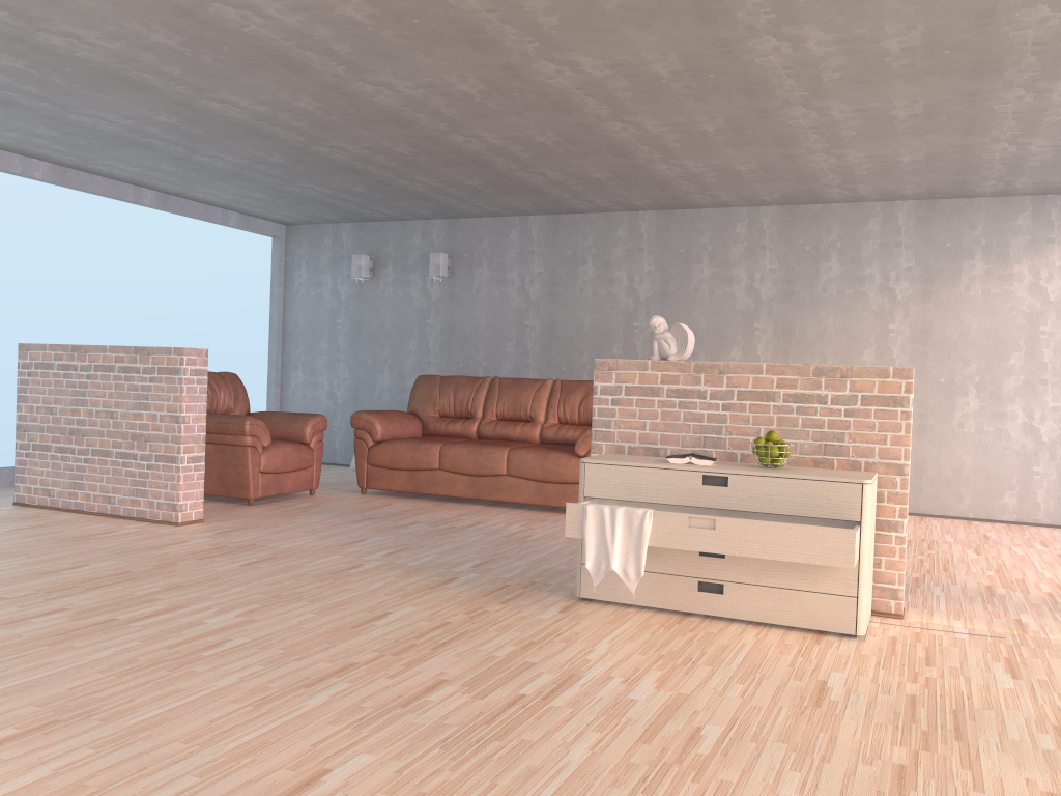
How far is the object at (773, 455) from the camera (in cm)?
385.0
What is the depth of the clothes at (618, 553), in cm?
366.4
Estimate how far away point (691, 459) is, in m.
3.905
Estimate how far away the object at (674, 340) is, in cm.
434.7
